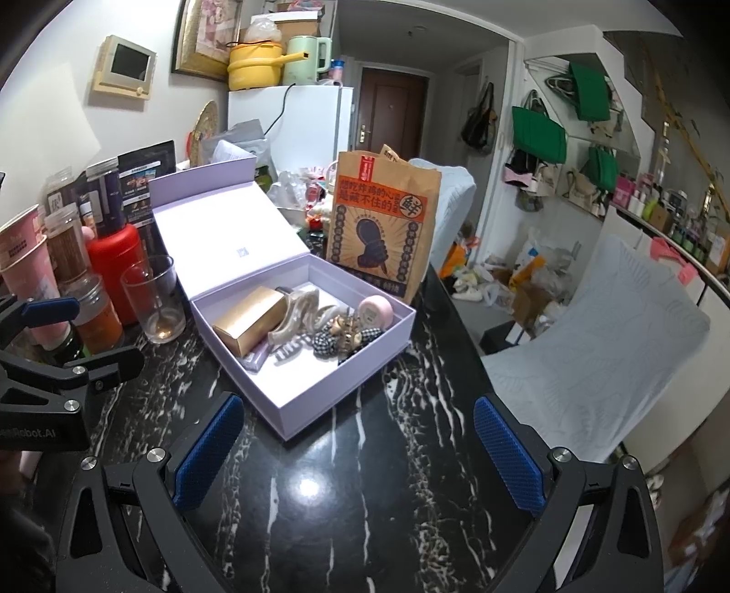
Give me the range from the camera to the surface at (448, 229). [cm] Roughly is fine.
The camera is 67 cm from the surface at (448, 229).
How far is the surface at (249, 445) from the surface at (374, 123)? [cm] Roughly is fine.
Around 407 cm, point to point.
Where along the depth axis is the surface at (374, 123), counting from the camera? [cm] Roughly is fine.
About 325 cm.
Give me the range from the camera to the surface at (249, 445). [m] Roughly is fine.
Close to 0.25 m.
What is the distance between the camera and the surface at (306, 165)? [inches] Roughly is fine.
Estimated at 40 in.
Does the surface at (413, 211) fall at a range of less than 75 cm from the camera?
Yes
